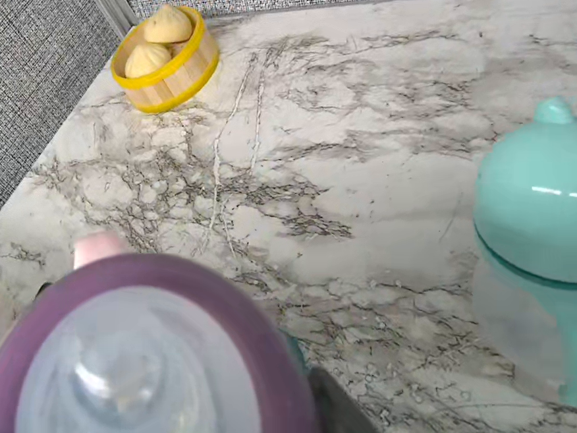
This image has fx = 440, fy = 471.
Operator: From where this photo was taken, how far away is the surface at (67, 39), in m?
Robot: 0.778 m
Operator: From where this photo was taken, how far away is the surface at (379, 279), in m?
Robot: 0.439 m
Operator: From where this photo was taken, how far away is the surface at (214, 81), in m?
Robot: 0.656 m
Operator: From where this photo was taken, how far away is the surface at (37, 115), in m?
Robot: 0.747 m
